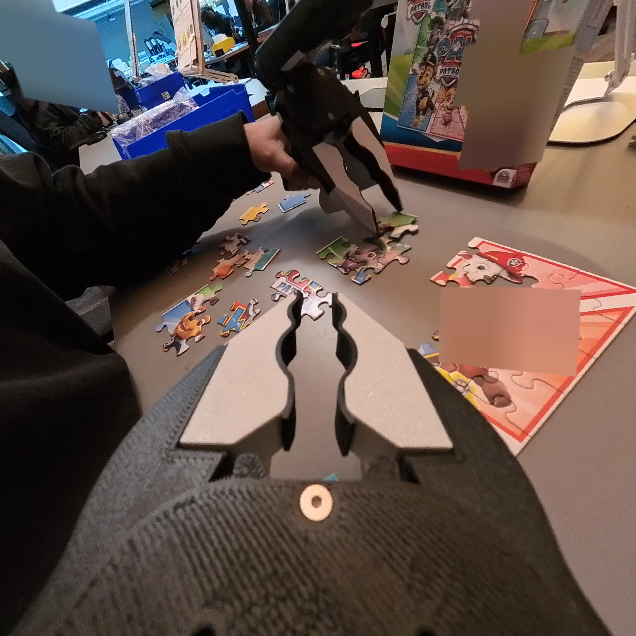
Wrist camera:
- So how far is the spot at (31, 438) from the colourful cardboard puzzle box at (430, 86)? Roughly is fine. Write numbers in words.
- eighteen inches
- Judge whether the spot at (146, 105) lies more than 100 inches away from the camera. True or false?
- false
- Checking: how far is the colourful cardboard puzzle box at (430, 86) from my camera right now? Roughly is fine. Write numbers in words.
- eleven inches
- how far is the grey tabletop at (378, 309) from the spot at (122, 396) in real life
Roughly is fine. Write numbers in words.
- ten inches
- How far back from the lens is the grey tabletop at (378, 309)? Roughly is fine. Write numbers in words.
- nine inches
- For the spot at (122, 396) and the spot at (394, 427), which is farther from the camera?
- the spot at (122, 396)
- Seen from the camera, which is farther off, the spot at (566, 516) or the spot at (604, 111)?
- the spot at (604, 111)
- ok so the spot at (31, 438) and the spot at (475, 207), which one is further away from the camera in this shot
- the spot at (475, 207)
